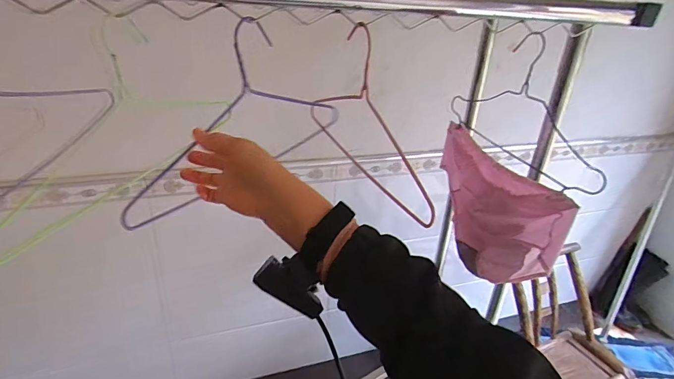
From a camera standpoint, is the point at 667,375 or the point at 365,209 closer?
the point at 365,209

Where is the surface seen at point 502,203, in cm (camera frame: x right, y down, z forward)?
(31.3, 2.7, 74.4)

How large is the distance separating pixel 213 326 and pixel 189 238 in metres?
0.35

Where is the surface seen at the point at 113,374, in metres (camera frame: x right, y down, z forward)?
(-0.867, 0.717, 1.524)

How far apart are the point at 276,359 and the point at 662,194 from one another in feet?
6.02

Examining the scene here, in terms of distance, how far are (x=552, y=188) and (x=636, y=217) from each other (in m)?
1.65

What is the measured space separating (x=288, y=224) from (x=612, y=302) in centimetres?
208.1

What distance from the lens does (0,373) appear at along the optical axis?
4.745 ft

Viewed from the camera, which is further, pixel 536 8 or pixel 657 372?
pixel 657 372

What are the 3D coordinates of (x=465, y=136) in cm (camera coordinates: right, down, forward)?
(27.2, -11.3, 83.5)

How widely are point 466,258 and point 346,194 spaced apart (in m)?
0.69

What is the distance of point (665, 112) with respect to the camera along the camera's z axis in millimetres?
1744

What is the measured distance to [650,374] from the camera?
71.98 inches

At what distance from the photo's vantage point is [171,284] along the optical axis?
142.2 centimetres

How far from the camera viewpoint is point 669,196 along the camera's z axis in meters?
1.73

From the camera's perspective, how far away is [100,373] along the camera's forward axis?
1.52 m

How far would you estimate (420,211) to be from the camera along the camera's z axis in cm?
145.6

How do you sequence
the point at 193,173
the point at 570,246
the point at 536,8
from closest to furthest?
the point at 193,173 → the point at 536,8 → the point at 570,246

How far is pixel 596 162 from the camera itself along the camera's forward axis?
1909 millimetres

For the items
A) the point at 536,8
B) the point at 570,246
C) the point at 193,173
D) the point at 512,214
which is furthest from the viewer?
the point at 570,246

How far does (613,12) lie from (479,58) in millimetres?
403

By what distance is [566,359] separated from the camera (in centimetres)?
149.1

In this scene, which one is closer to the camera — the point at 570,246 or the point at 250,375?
the point at 250,375
